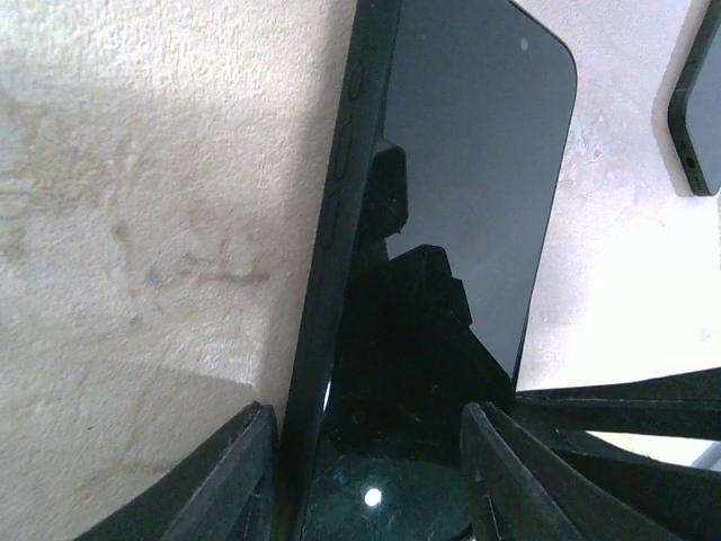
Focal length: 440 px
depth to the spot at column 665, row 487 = 87 mm
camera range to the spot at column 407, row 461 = 115 mm
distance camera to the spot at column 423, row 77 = 103 mm
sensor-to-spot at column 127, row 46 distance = 75 mm
